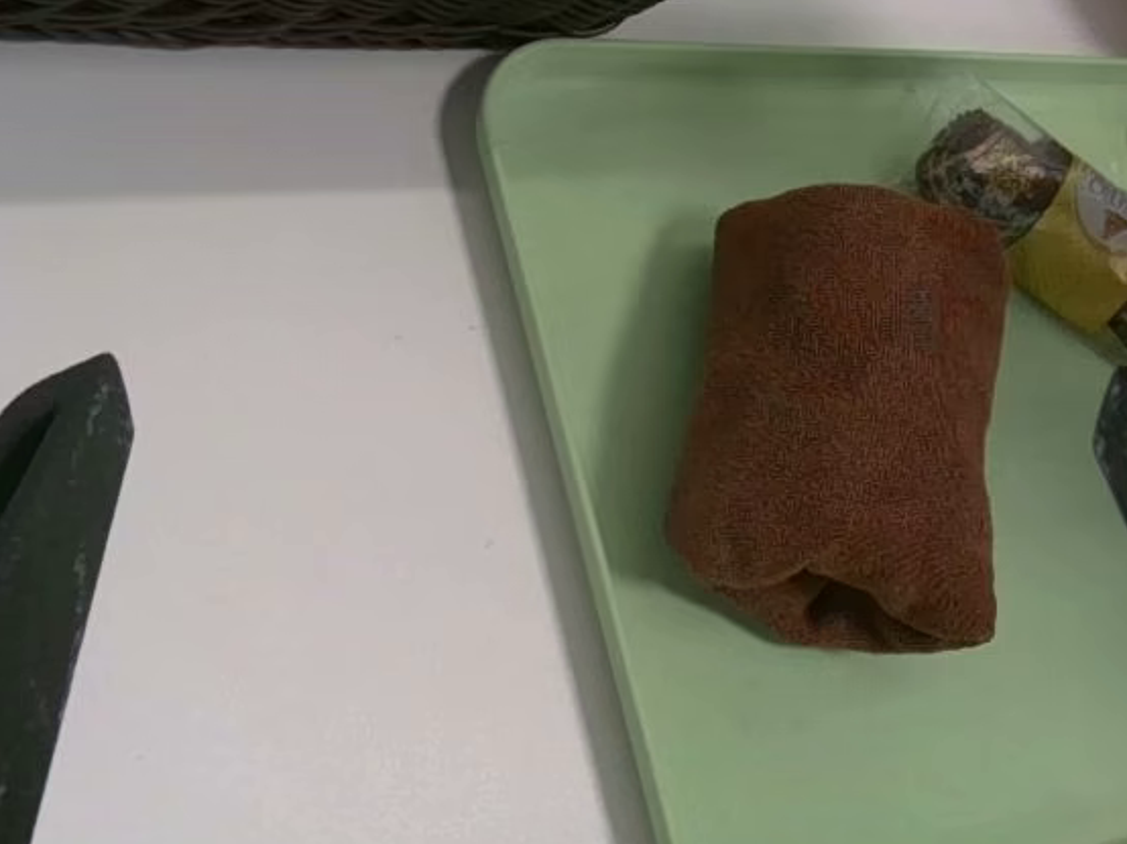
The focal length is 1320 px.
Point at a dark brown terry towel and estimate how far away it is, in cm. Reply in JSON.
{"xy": [828, 495], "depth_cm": 31.0}
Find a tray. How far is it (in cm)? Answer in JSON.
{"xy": [892, 794], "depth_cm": 34.6}
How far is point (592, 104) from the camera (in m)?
0.402
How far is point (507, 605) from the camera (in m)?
0.332
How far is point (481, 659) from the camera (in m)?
0.324
